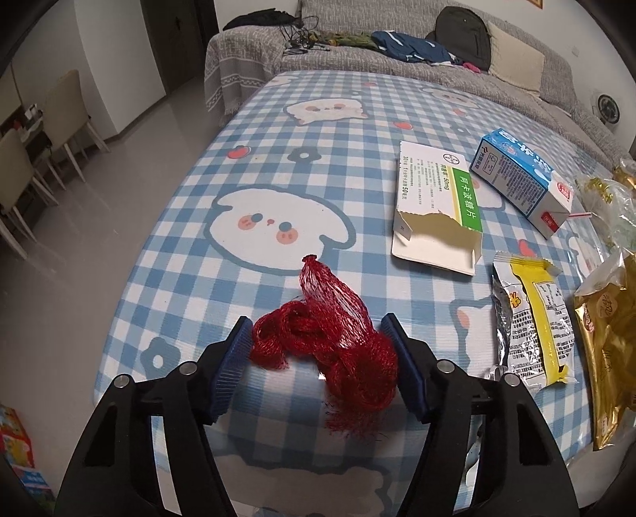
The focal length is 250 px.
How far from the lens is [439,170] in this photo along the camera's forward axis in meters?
0.161

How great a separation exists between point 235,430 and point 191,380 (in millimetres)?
58

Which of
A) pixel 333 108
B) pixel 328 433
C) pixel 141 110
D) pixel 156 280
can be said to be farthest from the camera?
pixel 141 110

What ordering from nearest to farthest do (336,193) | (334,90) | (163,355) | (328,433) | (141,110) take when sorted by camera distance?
1. (328,433)
2. (163,355)
3. (336,193)
4. (334,90)
5. (141,110)

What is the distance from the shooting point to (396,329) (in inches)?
3.91

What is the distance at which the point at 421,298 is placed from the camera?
133mm

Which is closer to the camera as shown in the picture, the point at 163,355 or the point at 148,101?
the point at 163,355

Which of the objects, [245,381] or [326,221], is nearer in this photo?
[245,381]

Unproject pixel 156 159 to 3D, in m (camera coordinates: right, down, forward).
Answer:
(-0.994, -0.636, 1.197)

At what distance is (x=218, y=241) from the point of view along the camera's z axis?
0.162 metres

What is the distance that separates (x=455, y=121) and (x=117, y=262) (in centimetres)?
116.9

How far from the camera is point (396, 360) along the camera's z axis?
8.9cm

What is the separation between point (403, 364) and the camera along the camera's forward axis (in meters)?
0.084

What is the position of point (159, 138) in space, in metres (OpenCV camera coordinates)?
(-1.156, -0.901, 1.367)

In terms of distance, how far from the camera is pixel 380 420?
0.327 feet

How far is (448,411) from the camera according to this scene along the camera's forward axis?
0.052 m

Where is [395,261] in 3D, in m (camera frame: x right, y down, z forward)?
(0.049, 0.000, 0.147)

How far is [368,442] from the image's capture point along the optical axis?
0.094 metres

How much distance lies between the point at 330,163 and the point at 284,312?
0.144 meters

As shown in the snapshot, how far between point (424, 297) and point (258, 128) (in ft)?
0.812

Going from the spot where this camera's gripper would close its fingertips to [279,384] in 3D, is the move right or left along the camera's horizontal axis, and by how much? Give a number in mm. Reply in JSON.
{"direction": "left", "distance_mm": 18}

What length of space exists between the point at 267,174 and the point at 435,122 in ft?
0.760

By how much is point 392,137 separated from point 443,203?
12.8 centimetres

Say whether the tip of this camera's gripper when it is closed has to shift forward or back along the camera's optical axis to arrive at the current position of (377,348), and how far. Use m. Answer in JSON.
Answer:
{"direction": "back", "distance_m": 0.038}

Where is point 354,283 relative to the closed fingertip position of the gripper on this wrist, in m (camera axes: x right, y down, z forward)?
(0.023, -0.022, 0.010)

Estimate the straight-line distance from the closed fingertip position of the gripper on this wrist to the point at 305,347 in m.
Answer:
0.024

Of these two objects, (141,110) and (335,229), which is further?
(141,110)
